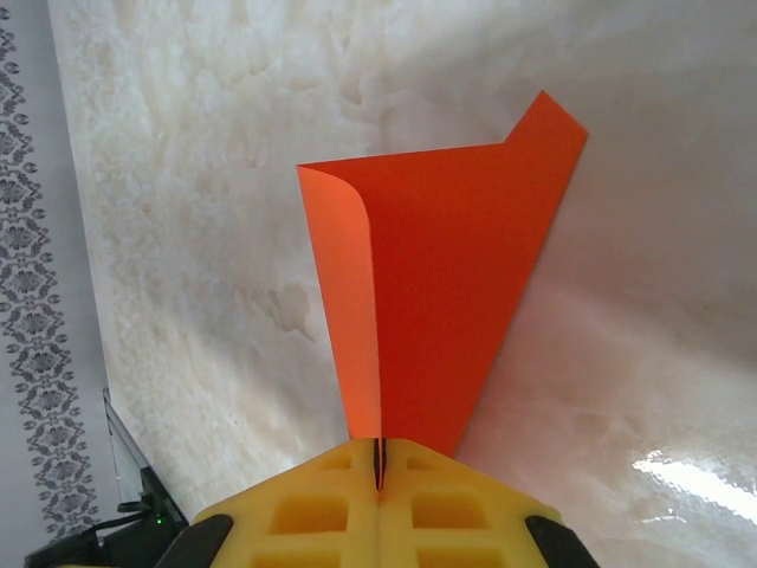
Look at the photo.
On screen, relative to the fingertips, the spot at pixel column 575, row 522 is lower.
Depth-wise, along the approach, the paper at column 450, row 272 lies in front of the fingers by 4 cm.
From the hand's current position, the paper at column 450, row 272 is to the right.
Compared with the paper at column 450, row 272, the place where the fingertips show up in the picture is lower.
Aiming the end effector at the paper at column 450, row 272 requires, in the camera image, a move up.
